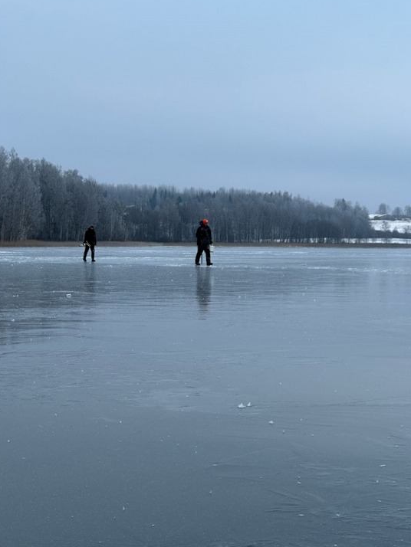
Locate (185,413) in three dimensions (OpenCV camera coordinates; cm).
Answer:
(-15, 101, 565)

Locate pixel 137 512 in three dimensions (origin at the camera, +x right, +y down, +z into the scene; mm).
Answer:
(-317, 1120, 3662)

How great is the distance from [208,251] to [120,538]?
27174mm

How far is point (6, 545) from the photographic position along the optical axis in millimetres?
3300

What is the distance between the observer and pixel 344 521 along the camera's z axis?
3.57 m

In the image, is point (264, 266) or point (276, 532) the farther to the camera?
point (264, 266)

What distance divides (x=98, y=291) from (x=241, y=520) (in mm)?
14561

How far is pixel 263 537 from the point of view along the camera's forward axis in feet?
11.1

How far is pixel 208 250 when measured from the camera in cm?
3037

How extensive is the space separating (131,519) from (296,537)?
29.8 inches

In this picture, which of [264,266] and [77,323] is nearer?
[77,323]

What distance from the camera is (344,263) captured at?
129 feet

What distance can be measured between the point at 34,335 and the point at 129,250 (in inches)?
2658

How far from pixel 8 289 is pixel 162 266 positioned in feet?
47.9

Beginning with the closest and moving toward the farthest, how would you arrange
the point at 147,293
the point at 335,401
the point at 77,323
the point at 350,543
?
the point at 350,543 < the point at 335,401 < the point at 77,323 < the point at 147,293

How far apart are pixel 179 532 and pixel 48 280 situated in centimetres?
1932

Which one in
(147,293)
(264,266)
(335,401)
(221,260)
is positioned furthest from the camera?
(221,260)

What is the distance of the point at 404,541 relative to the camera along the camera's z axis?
11.0 feet

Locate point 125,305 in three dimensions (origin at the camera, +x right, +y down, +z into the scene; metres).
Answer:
(-1.48, 0.59, 14.47)

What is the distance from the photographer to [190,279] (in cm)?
2317

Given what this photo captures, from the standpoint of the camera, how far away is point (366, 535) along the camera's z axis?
11.2ft

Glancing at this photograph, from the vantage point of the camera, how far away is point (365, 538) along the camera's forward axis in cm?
337

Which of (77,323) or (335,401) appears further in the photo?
(77,323)
